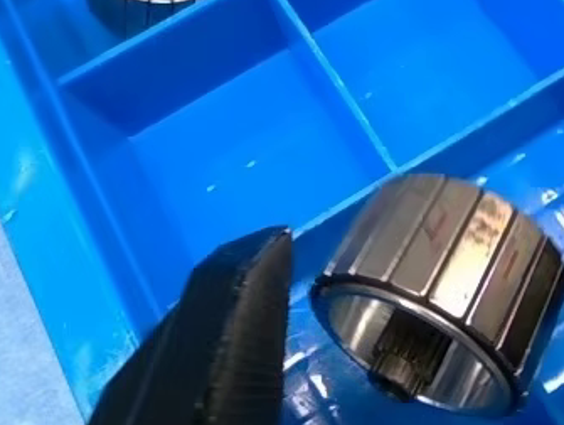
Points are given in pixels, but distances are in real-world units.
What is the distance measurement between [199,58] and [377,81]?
0.149 feet

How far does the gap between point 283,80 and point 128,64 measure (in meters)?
0.042

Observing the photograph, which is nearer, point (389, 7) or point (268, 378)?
point (268, 378)

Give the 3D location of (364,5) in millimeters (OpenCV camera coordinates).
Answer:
(22, -56, 174)

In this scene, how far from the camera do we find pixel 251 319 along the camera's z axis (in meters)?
0.081

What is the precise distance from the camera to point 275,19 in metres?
0.160

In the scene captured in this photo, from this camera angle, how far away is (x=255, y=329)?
3.26 inches

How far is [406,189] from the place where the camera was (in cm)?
10.4

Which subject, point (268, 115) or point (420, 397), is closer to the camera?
point (420, 397)

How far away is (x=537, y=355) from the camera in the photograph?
95 millimetres

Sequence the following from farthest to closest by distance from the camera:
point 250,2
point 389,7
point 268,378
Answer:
point 389,7 > point 250,2 > point 268,378

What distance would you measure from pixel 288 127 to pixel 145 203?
0.040 metres

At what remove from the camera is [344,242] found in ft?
0.346

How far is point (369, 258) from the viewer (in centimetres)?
9.7

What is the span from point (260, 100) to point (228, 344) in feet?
0.349

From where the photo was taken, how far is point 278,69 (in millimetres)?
172

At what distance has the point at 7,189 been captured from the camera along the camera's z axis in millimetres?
118

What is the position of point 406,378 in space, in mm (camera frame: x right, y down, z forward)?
(21, 27, 109)

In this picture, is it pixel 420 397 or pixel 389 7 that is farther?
pixel 389 7

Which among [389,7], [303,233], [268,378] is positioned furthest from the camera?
[389,7]

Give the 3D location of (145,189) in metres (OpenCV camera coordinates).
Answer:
(-0.031, -0.005, 0.161)

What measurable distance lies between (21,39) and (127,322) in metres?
0.070
